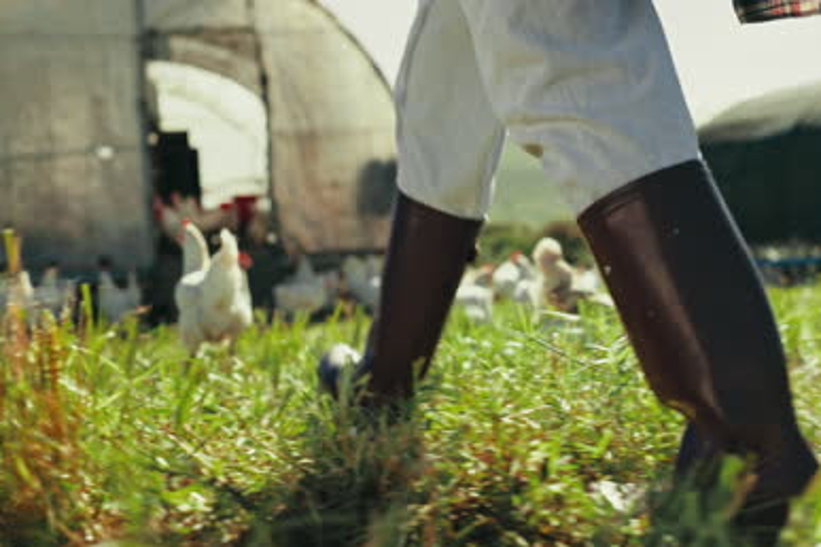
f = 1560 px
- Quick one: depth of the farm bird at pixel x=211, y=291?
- 4.72 m.
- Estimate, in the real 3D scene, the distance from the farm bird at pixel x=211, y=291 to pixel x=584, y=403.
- 1.96 m.
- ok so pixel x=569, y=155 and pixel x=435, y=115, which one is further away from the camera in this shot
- Pixel x=435, y=115.
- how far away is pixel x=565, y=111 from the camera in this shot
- 2.73 m.
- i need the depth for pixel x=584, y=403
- 3.08 m.
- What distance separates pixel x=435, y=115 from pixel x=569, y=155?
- 0.53 m.
